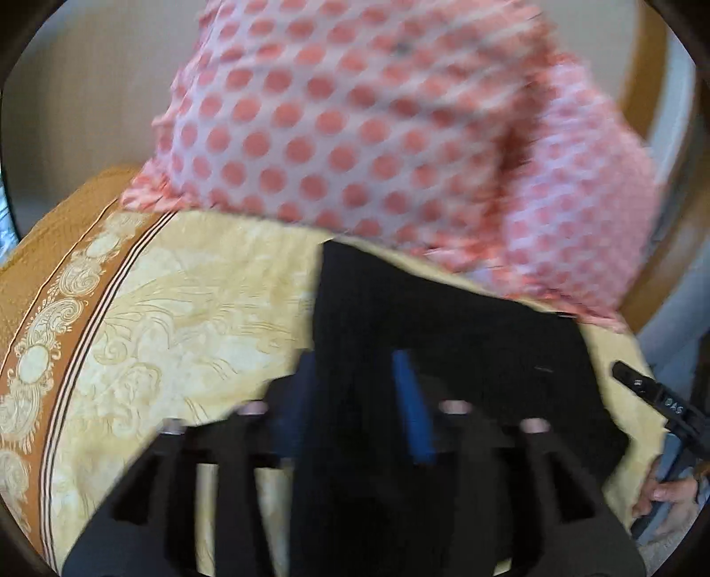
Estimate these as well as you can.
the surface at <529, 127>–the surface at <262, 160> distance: 38.3cm
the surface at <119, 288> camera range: 16.6cm
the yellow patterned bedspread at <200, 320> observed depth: 17.5cm
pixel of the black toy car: no black toy car in this image
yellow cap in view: no
